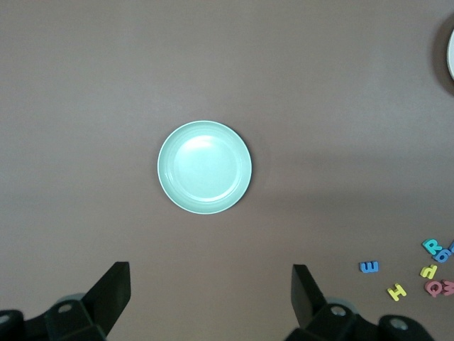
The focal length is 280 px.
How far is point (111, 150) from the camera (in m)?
0.608
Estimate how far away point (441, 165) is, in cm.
58.7
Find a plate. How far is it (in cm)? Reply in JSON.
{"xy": [203, 160], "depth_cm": 60.0}
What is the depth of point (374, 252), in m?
0.621
